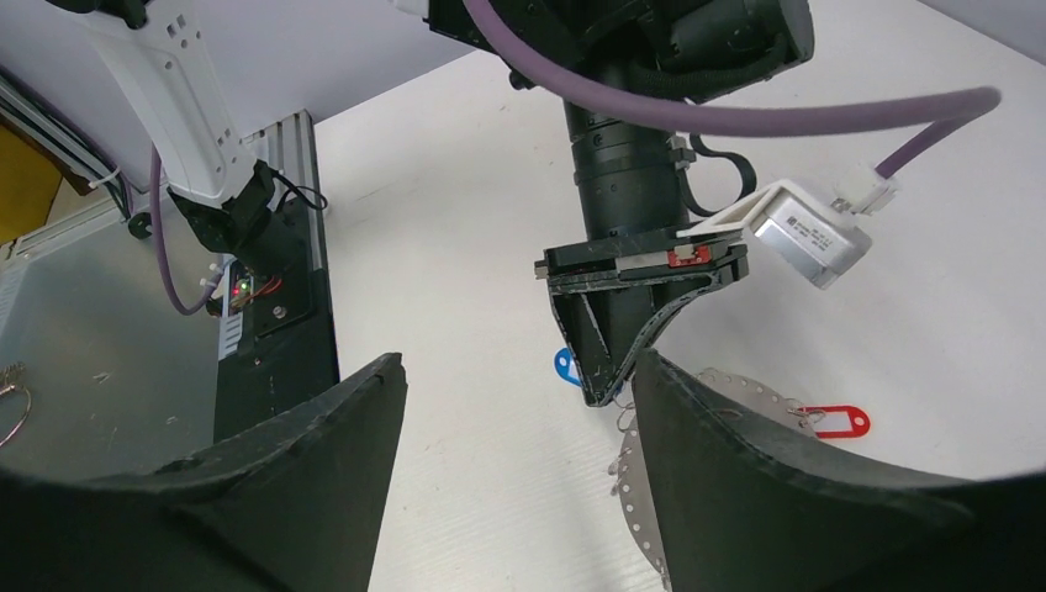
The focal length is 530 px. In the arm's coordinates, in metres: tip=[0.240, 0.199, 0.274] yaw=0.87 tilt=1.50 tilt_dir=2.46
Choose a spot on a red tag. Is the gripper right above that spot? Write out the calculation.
Red tag: pixel (844, 422)
Spot straight below the gripper: (632, 545)
Error right in the image ≈ 0.152 m
Error up in the image ≈ 0.069 m
Image right, in the arm's axes = (cos(yaw), sin(yaw)) = (cos(0.87), sin(0.87)) = (0.645, 0.764)
Image up, in the arm's axes = (-sin(yaw), cos(yaw)) = (-0.764, 0.645)
Move = error right * image right + error up * image up = 0.152 * (0.645, 0.764) + 0.069 * (-0.764, 0.645) = (0.045, 0.161) m
New position = tip + move = (0.240, 0.199) + (0.045, 0.161) = (0.285, 0.360) m
Distance to move = sqrt(0.045^2 + 0.161^2) = 0.167 m
Lined up (within 0.02 m)? 0.167 >= 0.02, so no
